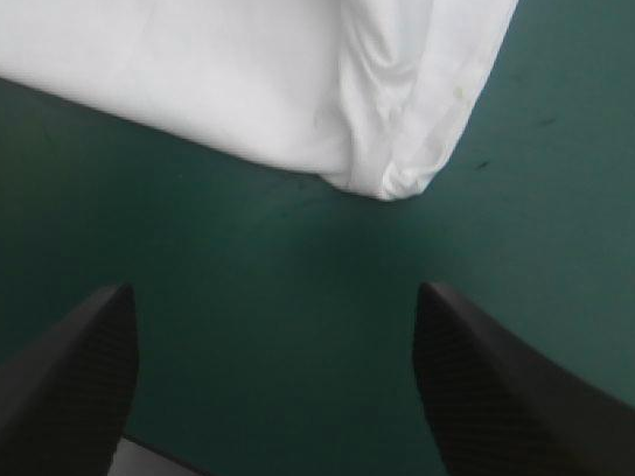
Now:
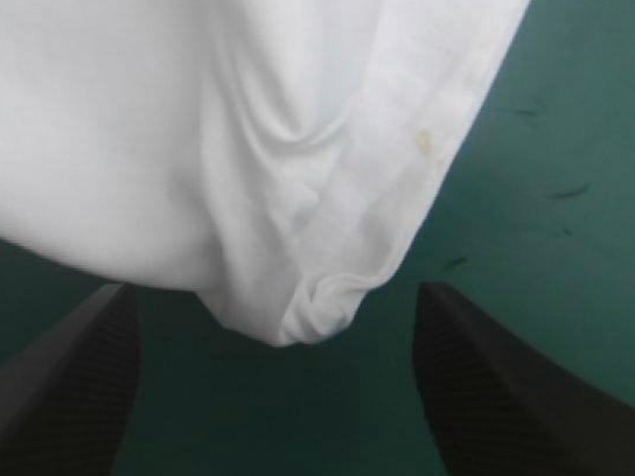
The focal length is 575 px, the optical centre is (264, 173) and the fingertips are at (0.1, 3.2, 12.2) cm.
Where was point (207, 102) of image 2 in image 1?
[343, 59]
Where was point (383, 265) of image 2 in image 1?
[438, 160]
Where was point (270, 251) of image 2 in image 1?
[377, 130]
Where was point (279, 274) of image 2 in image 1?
[382, 145]
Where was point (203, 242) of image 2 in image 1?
[340, 141]
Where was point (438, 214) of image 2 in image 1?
[467, 139]
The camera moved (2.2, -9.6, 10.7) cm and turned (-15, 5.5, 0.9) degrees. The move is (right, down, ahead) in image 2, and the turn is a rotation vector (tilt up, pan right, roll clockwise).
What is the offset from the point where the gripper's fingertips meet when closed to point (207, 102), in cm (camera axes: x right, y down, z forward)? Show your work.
In image 1: (343, 59)
Lens distortion: small
Corrected for the turn = (343, 59) rotated by (15, -5.5, -0.9) degrees = (289, -109)
Disparity in y = -109 - 102 = -211 px
Pixels from centre = -109 - 173 = -282 px
Depth = (focal length * move down - pixels from centre * move ahead) / disparity = (575 * (-9.6) - (-282) * 10.7) / (-211) = (-5520 - (-3017.4)) / (-211) = -2502.6 / (-211) = 11.9 cm
Right of the camera = (x - centre x) * depth / focal length = (207 - 264) * 11.9 / 575 = -1.2 cm
Down from the camera = (y - centre y) * depth / focal length = (102 - 173) * 11.9 / 575 = -1.5 cm
From the fingertips = (right, down, depth) - fingertips = (-1.2, -1.5, 11.9) - (0.1, 3.2, 12.2) = (-1.3, -4.7, -0.3) cm
Between the fingers? no
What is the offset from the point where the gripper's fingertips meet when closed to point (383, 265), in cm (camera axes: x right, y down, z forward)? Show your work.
In image 1: (438, 160)
Lens distortion: small
Corrected for the turn = (438, 160) rotated by (15, -5.5, -0.9) degrees = (383, 5)
Disparity in y = 5 - 265 = -260 px
Pixels from centre = 5 - 173 = -168 px
Depth = (focal length * move down - pixels from centre * move ahead) / disparity = (575 * (-9.6) - (-168) * 10.7) / (-260) = (-5520 - (-1797.6)) / (-260) = -3722.4 / (-260) = 14.3 cm
Right of the camera = (x - centre x) * depth / focal length = (383 - 264) * 14.3 / 575 = 3.0 cm
Down from the camera = (y - centre y) * depth / focal length = (265 - 173) * 14.3 / 575 = 2.3 cm
From the fingertips = (right, down, depth) - fingertips = (3.0, 2.3, 14.3) - (0.1, 3.2, 12.2) = (2.9, -0.9, 2.1) cm
Between the fingers? no
